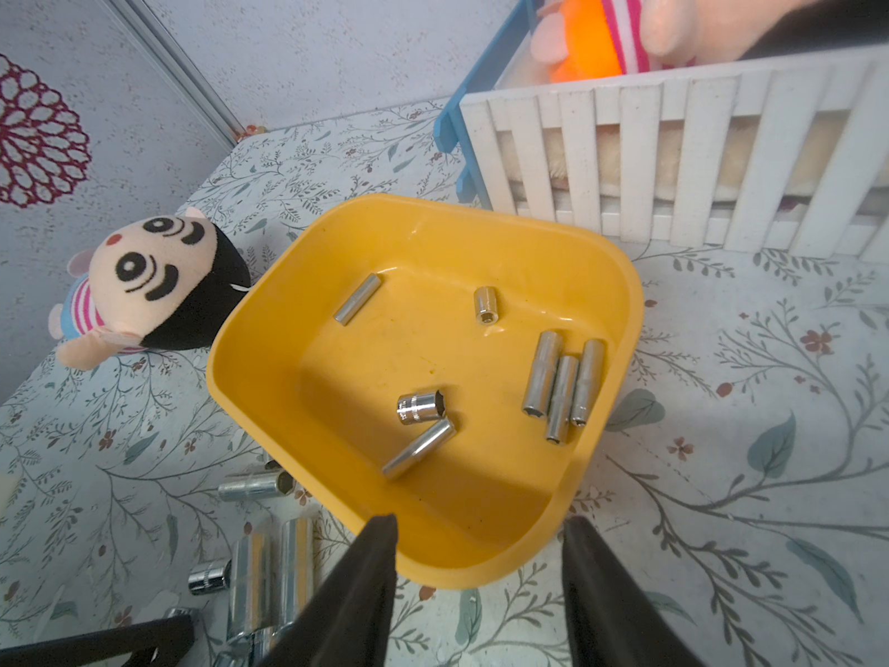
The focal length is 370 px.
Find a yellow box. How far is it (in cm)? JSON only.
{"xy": [309, 381], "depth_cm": 28.7}
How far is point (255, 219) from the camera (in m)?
0.473
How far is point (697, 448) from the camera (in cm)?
18.3
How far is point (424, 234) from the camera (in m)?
0.272
